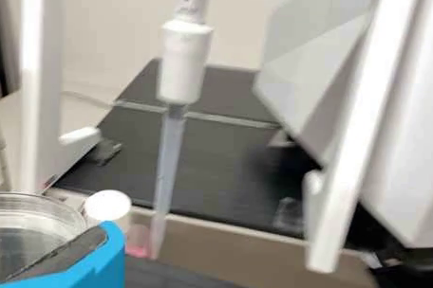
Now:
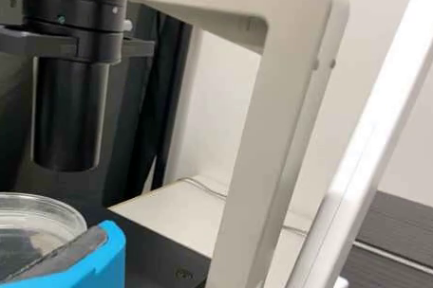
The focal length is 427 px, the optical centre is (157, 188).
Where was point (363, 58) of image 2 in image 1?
out of view
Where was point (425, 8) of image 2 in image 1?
out of view
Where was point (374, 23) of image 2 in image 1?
out of view
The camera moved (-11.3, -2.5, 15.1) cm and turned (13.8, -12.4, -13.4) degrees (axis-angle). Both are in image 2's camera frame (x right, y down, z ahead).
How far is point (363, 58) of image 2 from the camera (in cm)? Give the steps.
In image 1: out of view, so can't triangulate
Depth by eye ≈ 76.0 cm
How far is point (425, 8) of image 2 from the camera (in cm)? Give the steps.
In image 1: out of view, so can't triangulate
Depth by eye ≈ 20.6 cm
